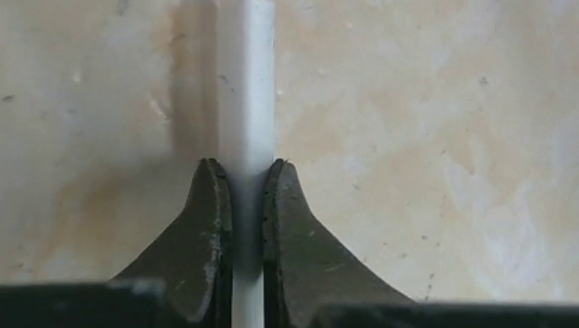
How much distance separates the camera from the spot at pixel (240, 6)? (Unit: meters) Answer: 0.129 m
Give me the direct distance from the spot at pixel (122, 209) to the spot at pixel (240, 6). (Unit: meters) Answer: 0.057 m
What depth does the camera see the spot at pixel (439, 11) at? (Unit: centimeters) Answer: 18.5 cm
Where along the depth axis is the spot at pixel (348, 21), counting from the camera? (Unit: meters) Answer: 0.170 m
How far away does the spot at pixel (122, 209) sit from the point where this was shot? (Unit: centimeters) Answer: 14.7 cm
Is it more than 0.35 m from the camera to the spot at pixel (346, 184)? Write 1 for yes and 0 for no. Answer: 0
